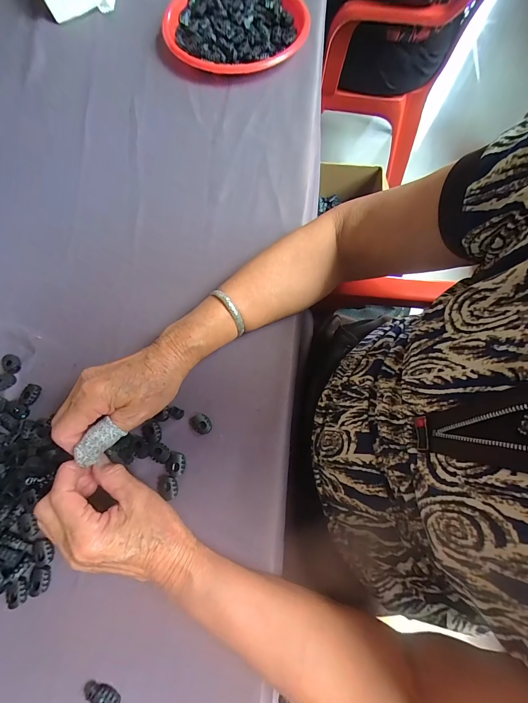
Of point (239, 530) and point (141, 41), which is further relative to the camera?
point (141, 41)

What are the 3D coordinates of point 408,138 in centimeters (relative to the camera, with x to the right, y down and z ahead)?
(44.8, -65.9, 90.4)

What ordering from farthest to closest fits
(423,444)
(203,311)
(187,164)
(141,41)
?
(141,41), (187,164), (203,311), (423,444)

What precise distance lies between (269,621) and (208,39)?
72.8cm

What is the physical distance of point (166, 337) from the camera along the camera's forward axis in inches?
11.42

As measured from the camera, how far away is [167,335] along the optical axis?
29.3 centimetres

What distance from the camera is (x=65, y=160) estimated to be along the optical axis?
0.429 metres

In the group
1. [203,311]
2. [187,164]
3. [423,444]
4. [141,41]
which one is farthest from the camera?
[141,41]

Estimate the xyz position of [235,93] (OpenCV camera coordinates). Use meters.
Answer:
(-0.041, -0.384, 0.436)

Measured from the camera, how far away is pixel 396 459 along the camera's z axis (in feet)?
0.841

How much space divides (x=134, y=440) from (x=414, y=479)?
0.262 metres

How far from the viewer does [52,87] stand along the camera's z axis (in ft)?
1.525

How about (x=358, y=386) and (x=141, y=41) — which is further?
(x=141, y=41)

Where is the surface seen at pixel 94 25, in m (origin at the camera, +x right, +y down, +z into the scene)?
(-0.289, -0.557, 0.499)

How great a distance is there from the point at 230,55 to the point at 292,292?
0.410 metres

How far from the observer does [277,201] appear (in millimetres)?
400

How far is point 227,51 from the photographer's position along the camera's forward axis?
0.440m

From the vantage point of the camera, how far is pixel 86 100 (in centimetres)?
46.3

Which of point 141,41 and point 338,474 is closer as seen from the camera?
point 338,474

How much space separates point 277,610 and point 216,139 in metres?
0.549

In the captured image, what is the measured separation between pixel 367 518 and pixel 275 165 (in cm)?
44.4

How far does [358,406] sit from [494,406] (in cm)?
12.9

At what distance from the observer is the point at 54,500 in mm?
232
